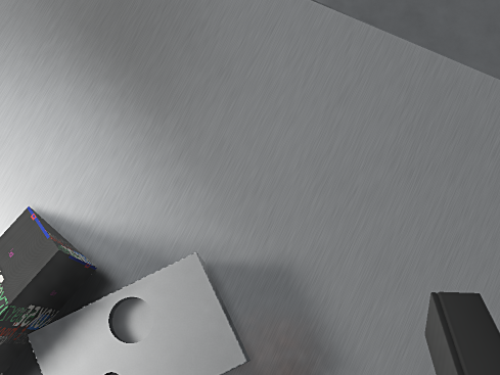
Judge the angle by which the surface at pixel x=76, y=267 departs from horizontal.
90°

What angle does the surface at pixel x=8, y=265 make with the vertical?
35°

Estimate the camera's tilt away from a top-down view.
12°

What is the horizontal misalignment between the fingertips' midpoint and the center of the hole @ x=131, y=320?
7.2 centimetres

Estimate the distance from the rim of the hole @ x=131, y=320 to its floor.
1.1 centimetres

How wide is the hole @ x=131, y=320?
2.6 centimetres

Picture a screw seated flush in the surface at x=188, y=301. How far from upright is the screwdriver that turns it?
0°

